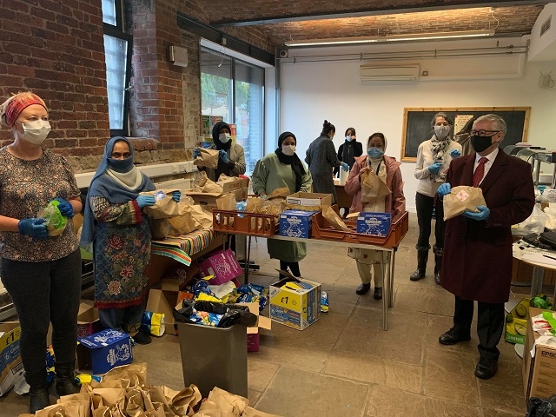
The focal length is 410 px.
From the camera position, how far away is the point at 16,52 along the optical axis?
2826mm

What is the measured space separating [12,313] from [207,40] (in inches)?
154

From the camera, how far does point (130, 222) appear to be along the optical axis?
2588 millimetres

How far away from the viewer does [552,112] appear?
6535 mm

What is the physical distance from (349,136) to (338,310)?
13.7 feet

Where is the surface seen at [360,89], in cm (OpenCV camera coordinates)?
(150, -218, 745)

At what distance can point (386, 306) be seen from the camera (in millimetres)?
2936

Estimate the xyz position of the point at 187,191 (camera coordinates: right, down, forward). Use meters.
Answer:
(-0.82, -0.15, 3.69)

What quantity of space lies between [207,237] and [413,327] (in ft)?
5.58

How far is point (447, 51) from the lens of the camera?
677 centimetres

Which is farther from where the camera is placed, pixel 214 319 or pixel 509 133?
pixel 509 133

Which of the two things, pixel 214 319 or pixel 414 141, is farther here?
pixel 414 141

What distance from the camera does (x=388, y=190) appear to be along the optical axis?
3152 mm

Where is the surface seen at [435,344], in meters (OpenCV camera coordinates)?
(1.09, 0.94, 2.81)

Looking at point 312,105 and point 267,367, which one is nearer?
point 267,367

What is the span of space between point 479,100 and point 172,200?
6.00 m

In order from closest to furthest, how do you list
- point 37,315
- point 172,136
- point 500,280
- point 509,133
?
point 37,315 → point 500,280 → point 172,136 → point 509,133

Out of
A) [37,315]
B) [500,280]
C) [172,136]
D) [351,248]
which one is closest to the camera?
[37,315]

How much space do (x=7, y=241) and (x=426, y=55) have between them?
6.82 meters

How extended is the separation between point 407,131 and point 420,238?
3.92m

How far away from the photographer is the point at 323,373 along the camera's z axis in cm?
248

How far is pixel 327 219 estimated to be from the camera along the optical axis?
2.88 m

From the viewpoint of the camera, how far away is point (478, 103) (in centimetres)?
682
